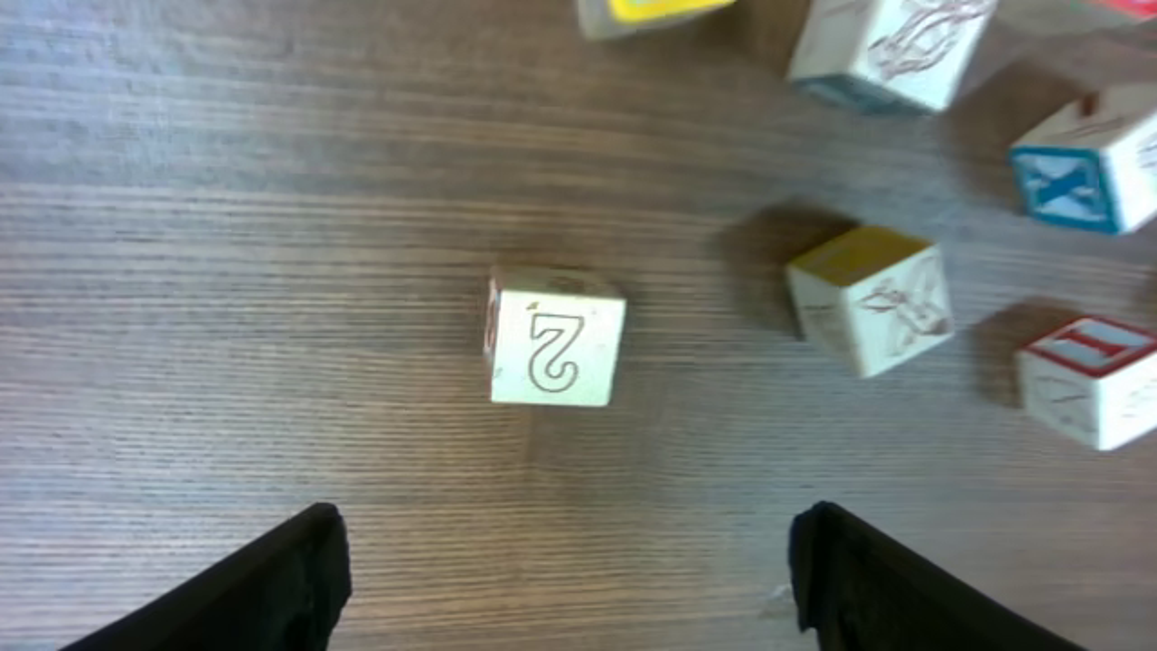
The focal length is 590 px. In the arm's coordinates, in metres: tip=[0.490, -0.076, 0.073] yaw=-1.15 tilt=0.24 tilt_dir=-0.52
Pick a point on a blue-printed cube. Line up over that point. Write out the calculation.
Blue-printed cube: pixel (1081, 156)
Going straight down, the gripper lands at: (534, 390)
Offset right in the image ≈ 0.154 m
Offset up in the image ≈ 0.057 m
Image right, in the arm's axes = (cos(yaw), sin(yaw)) = (cos(-1.15), sin(-1.15)) = (0.408, -0.913)
Image up, in the arm's axes = (-sin(yaw), cos(yaw)) = (0.913, 0.408)
Move = offset right × image right + offset up × image up = 0.154 × (0.408, -0.913) + 0.057 × (0.913, 0.408) = (0.115, -0.117) m
Target = tip + move = (0.490, -0.076) + (0.115, -0.117) = (0.605, -0.193) m
Distance to move = √(0.115² + (-0.117)²) = 0.164 m
Lined up to begin with (within 0.02 m)? 0.164 ≥ 0.02, so no
